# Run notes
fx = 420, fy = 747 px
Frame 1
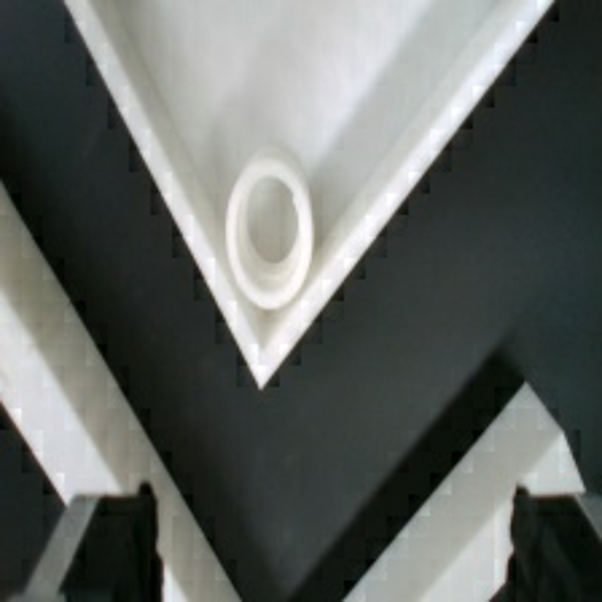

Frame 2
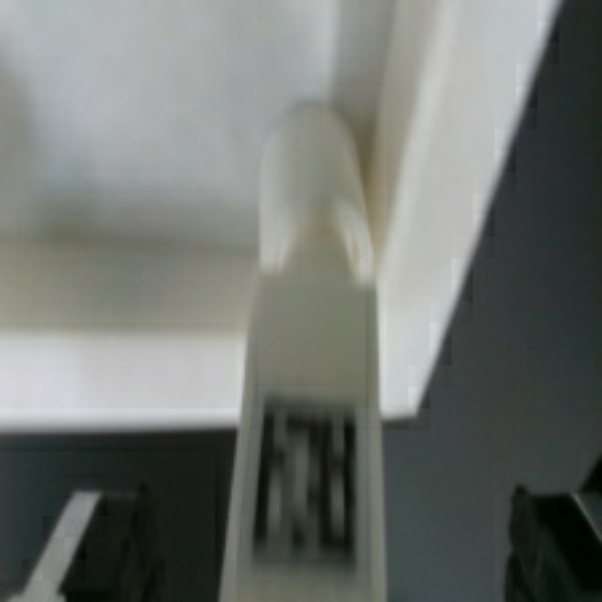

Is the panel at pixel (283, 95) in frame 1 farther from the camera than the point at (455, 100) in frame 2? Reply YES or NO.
YES.
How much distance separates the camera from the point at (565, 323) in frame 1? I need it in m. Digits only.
0.198
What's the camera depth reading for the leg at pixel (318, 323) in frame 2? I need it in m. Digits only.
0.101
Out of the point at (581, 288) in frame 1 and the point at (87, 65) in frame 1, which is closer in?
point at (87, 65) in frame 1
